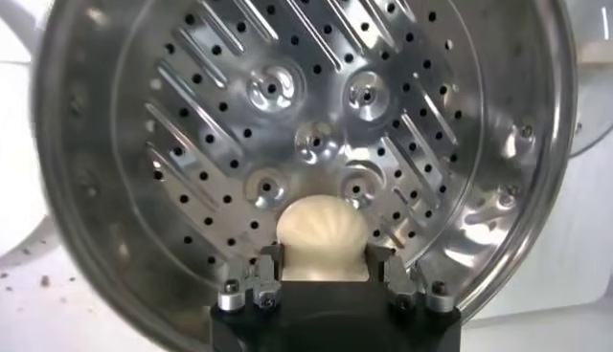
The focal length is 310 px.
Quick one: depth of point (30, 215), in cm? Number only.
32.8
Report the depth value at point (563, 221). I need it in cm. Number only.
48.7
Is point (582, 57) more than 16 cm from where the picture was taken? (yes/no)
yes
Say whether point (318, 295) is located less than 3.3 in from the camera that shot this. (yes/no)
no
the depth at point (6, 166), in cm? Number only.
31.5
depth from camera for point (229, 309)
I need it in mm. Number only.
140
